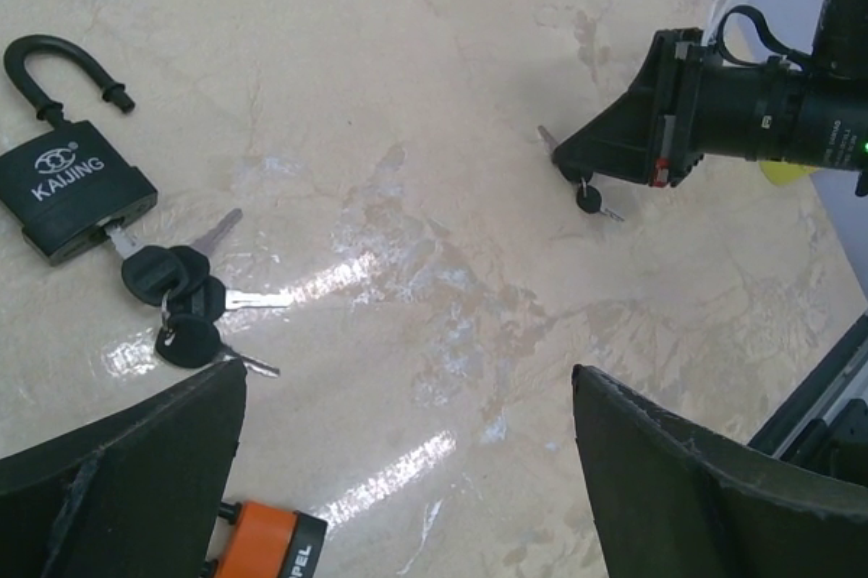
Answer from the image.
Looking at the front of a transparency of this image, is the shackle seen at (31, 45) on the right or left of the orange padlock seen at (265, 567)?
Answer:
left
Would at least one of these be false in the camera view: 'the orange padlock seen at (265, 567) is right of the gripper', 'the gripper is left of the orange padlock seen at (265, 567)'?
Answer:
yes
Rejecting the object shown higher in the frame, which of the shackle seen at (31, 45) or the orange padlock seen at (265, 567) would be chosen?
Answer:
the orange padlock
If the gripper were lined up over the shackle seen at (31, 45) but meant to reach the key seen at (588, 197), which way should it shift in the image, left or right?
Answer:
right
Suppose the key seen at (588, 197) and the black padlock seen at (67, 184) switched positions. On which side of the black padlock seen at (67, 184) would the key seen at (588, 197) then be, right or left?
Answer:
left
When laying out callouts, which side of the black padlock seen at (67, 184), left or right, is farther from the gripper?
Answer:
left
